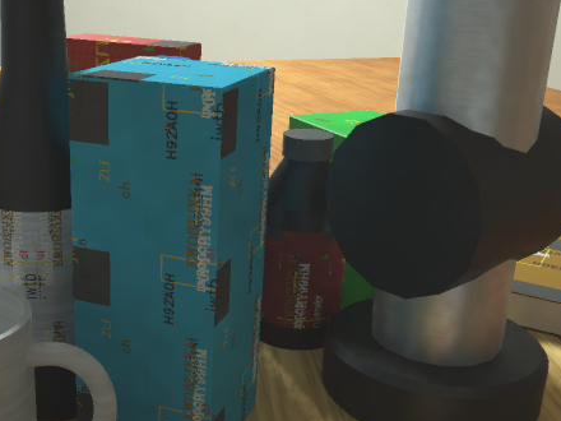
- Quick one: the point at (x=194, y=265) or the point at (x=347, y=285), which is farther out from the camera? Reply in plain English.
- The point at (x=347, y=285) is the more distant one.
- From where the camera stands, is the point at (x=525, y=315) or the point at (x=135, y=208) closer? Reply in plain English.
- That's the point at (x=135, y=208).
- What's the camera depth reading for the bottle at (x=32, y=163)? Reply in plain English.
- Somewhere near 36.5 centimetres.
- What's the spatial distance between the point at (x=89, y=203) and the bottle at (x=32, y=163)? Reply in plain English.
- That's roughly 3.7 centimetres.
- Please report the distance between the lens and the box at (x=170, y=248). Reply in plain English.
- Roughly 34.8 centimetres from the viewpoint.
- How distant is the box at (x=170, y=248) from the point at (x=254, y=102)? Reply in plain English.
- Best guess: 7.4 centimetres.
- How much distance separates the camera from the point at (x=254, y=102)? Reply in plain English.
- About 36.1 centimetres.
